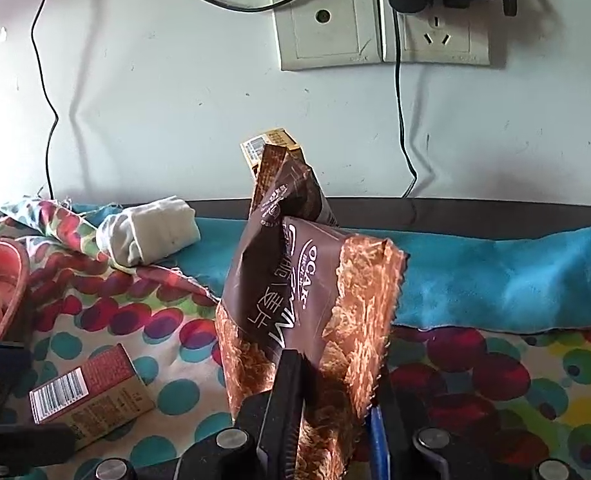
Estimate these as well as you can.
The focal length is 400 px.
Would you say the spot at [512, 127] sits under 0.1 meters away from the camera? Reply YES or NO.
NO

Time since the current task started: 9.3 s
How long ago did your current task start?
9.3 seconds ago

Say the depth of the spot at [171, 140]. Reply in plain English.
Depth: 0.362 meters.

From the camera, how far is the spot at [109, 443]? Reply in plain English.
The depth is 0.159 meters.

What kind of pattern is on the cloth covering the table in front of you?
Colourful round dots

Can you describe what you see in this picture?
A crumpled brown wrapper stands at the gripper's black fingers above a colourful cloth, with a small box, a white crumpled item and a blue cloth nearby, and electrical sockets on the pale wall behind.

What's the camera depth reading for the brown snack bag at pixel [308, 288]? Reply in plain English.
Depth: 0.118 meters.

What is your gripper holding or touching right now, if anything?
My gripper appears to be holding a crumpled brown and copper-coloured wrapper.

